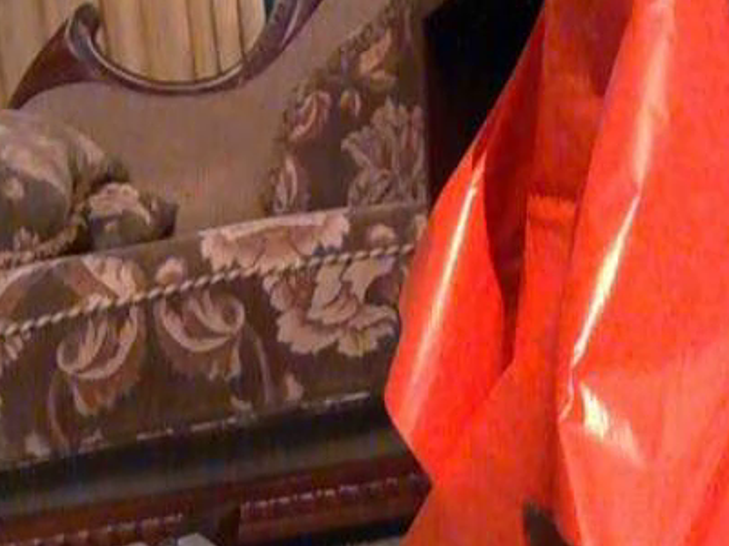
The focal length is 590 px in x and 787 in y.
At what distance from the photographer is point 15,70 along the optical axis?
2.220 metres

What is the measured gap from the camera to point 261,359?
0.887m

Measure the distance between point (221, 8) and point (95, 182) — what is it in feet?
2.998

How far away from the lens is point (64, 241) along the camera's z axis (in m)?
1.112

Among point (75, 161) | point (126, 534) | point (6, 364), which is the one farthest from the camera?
point (75, 161)

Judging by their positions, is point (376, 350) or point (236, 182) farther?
point (236, 182)

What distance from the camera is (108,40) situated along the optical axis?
2.201 meters

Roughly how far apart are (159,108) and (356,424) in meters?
1.093

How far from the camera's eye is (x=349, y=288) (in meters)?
0.902

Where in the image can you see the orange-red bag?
(613, 333)

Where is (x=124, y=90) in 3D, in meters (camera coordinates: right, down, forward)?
(-0.709, -0.405, 1.757)

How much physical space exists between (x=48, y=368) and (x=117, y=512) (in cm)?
23.8

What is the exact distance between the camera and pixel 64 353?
0.866 metres

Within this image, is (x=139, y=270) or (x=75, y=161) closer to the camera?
(x=139, y=270)

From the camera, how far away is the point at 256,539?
3.256 feet

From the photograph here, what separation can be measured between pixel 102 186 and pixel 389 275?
988 millimetres

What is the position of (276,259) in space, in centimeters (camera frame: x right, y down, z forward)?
(-13.6, -1.5, 91.1)

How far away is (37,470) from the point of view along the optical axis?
0.953 metres
